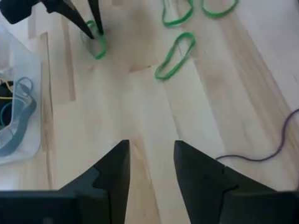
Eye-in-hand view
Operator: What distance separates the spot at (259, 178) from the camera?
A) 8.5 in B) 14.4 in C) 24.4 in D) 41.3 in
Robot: A) 8.5 in
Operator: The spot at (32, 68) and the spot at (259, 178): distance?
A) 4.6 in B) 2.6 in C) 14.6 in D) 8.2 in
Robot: C) 14.6 in
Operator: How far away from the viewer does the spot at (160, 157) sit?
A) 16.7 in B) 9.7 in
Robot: B) 9.7 in
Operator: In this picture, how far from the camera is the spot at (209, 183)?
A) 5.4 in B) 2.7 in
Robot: B) 2.7 in
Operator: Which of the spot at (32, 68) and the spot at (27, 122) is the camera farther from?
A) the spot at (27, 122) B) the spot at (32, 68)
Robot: B) the spot at (32, 68)
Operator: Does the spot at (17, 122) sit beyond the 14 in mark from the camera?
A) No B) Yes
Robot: A) No
